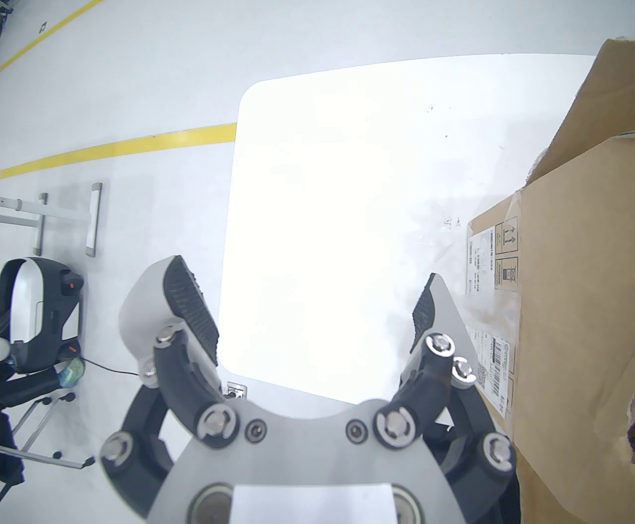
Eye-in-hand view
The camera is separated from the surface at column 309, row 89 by 43.5 centimetres.
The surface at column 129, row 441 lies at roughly 6.5 centimetres from the camera.
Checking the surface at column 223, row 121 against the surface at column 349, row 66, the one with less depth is the surface at column 349, row 66.
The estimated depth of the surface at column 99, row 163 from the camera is 149.0 centimetres.
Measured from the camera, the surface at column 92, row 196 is 146.0 centimetres away.
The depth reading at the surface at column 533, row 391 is 17.8 centimetres.
